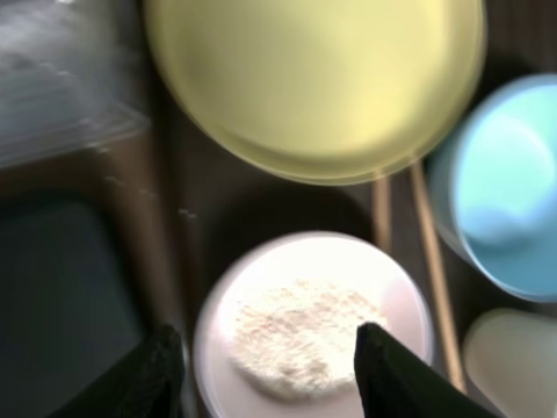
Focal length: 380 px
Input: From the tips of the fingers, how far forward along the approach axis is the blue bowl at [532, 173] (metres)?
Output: The forward distance from the fingertips along the gripper's axis to the blue bowl at [532, 173] is 0.164 metres.
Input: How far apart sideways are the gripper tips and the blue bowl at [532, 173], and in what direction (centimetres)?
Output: Centering the tool tip on the blue bowl at [532, 173] calls for a sideways translation of 17.8 centimetres to the right.
